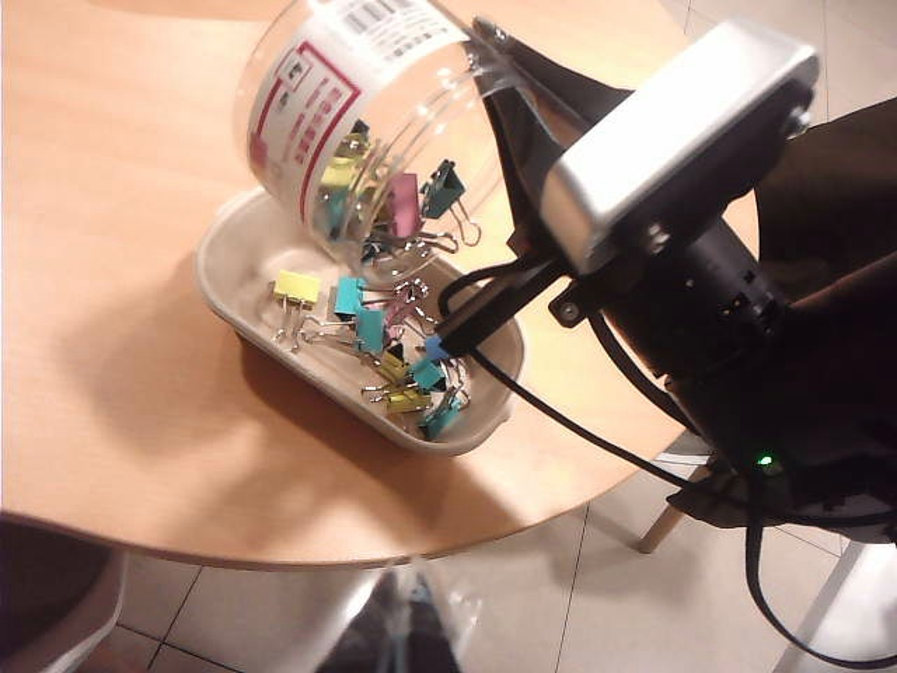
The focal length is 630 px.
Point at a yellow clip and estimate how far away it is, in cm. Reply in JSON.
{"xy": [300, 288], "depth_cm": 38.0}
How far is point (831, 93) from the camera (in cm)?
220.6
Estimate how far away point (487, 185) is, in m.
0.260
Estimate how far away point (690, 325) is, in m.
0.232
